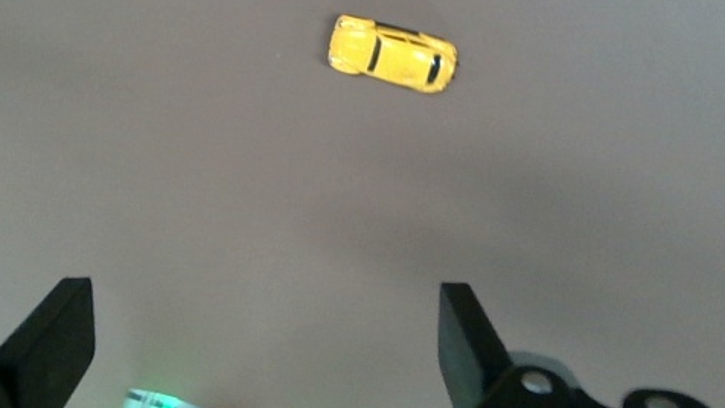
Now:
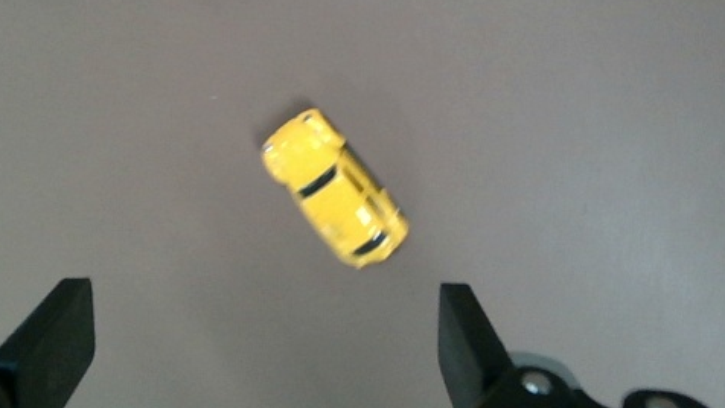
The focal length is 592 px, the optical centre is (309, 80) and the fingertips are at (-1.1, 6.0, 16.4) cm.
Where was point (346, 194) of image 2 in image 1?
[396, 49]
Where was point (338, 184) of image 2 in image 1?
[387, 46]
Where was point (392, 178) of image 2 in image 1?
[421, 23]
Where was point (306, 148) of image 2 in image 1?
[354, 40]
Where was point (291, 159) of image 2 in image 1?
[350, 54]
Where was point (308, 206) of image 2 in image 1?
[379, 73]
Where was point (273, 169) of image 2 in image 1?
[344, 69]
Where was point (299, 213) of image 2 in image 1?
[378, 81]
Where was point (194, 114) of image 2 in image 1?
[273, 74]
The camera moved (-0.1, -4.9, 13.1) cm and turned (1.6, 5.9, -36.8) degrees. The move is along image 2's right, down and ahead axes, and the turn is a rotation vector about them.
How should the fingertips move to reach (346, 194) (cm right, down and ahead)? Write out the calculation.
In image 1: (396, 49)
Lens distortion: small
Without the rotation = (396, 49) rotated by (-1.6, -5.9, 36.8) degrees = (335, 104)
Parallax in y = 104 - 194 = -90 px
Pixels from centre = 104 - 80 = 24 px
Depth = (focal length * move down - pixels from centre * move ahead) / parallax = (592 * (-4.9) - 24 * 13.1) / (-90) = (-2900.8 - 314.4) / (-90) = -3215.2 / (-90) = 35.7 cm
Right of the camera = (x - centre x) * depth / focal length = (346 - 309) * 35.7 / 592 = 2.2 cm
Down from the camera = (y - centre y) * depth / focal length = (194 - 80) * 35.7 / 592 = 6.9 cm
From the fingertips = (right, down, depth) - fingertips = (2.2, 6.9, 35.7) - (-1.1, 6.0, 16.4) = (3.3, 0.9, 19.3) cm
Between the fingers? no
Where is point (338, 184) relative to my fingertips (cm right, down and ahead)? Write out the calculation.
In image 1: (387, 46)
Lens distortion: small
Without the rotation = (387, 46) rotated by (-1.6, -5.9, 36.8) degrees = (329, 96)
Parallax in y = 96 - 184 = -88 px
Pixels from centre = 96 - 80 = 16 px
Depth = (focal length * move down - pixels from centre * move ahead) / parallax = (592 * (-4.9) - 16 * 13.1) / (-88) = (-2900.8 - 209.6) / (-88) = -3110.4 / (-88) = 35.3 cm
Right of the camera = (x - centre x) * depth / focal length = (338 - 309) * 35.3 / 592 = 1.7 cm
Down from the camera = (y - centre y) * depth / focal length = (184 - 80) * 35.3 / 592 = 6.2 cm
From the fingertips = (right, down, depth) - fingertips = (1.7, 6.2, 35.3) - (-1.1, 6.0, 16.4) = (2.8, 0.2, 18.9) cm
Between the fingers? no
